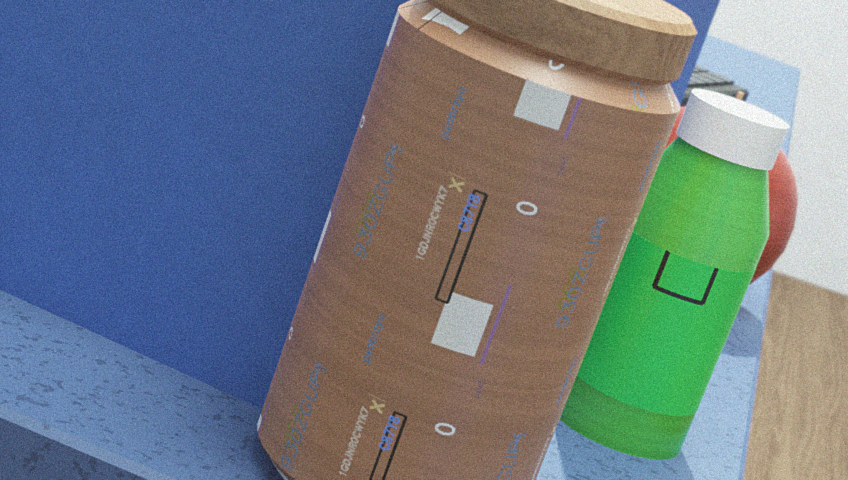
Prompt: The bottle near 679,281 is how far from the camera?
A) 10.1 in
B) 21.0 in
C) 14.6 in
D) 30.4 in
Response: B)

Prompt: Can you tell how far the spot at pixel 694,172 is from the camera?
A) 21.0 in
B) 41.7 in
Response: A)

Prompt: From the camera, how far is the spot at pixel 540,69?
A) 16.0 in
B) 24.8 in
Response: A)

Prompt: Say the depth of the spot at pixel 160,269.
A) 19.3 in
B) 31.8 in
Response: A)

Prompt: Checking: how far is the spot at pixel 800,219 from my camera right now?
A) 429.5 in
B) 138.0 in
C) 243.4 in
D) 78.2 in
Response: B)

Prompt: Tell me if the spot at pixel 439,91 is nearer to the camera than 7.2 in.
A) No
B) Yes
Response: A)

